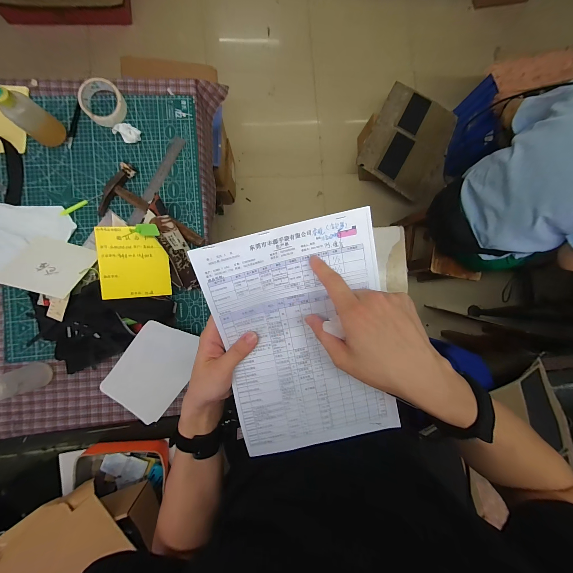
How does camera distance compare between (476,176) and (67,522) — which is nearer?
(67,522)

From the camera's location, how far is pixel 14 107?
481 mm

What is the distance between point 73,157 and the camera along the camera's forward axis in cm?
57.7

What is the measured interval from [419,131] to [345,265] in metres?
1.312

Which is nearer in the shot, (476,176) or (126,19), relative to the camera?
(476,176)

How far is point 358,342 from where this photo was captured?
0.773 feet

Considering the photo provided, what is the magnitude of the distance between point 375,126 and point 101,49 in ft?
4.943

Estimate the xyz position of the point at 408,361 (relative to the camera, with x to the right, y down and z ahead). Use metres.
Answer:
(0.113, 0.069, 0.228)

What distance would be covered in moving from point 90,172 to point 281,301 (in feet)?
1.956

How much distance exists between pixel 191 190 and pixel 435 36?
1.860m

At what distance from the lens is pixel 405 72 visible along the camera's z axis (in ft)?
4.768

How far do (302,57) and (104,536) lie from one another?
2.036 m

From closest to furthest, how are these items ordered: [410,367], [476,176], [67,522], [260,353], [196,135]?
1. [410,367]
2. [260,353]
3. [67,522]
4. [196,135]
5. [476,176]

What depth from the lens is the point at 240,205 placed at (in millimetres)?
1372

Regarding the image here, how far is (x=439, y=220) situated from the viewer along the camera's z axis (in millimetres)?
920

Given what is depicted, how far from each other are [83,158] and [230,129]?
1027mm

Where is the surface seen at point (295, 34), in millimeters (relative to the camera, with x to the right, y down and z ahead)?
(54, -1438, 1413)

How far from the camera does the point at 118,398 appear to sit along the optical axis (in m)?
0.565

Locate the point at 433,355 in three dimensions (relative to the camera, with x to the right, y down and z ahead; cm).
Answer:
(14.1, 6.6, 23.6)

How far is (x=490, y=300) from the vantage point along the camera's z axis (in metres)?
1.430

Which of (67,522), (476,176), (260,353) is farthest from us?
(476,176)

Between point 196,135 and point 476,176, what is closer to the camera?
point 196,135

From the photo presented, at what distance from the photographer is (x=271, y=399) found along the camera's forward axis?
0.326m
